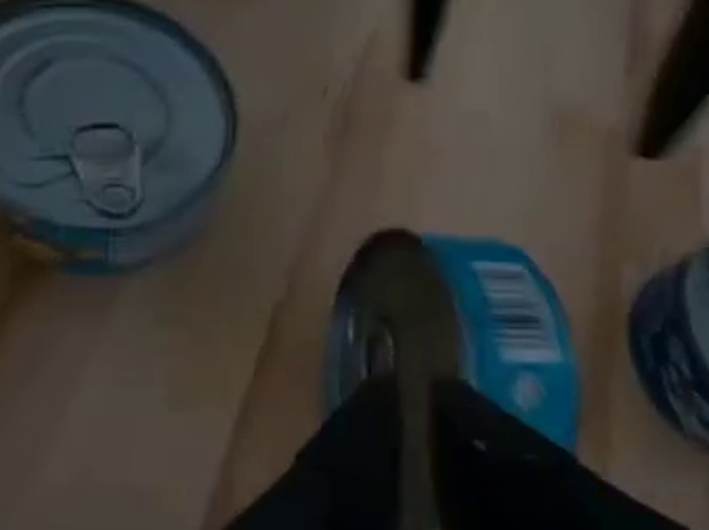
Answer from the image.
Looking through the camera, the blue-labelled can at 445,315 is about 15 centimeters away.
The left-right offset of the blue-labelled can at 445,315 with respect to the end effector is 1 centimeter right.
